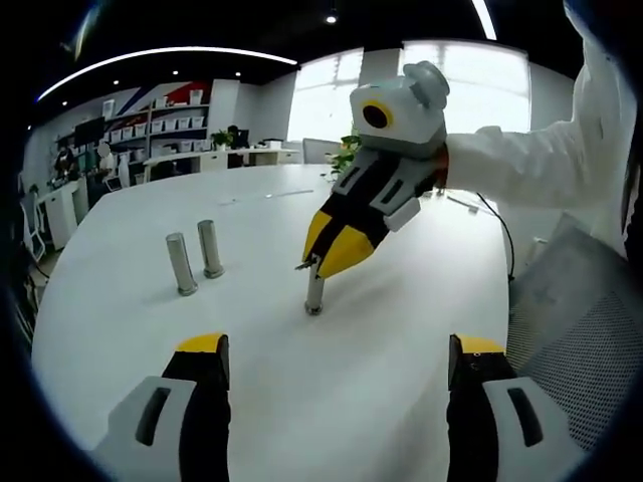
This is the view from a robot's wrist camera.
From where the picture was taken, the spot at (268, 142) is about 345.7 cm away.
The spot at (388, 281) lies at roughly 26.2 cm from the camera.
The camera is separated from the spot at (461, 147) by 17.5 cm.
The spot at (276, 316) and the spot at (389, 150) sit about 18.5 cm from each other.
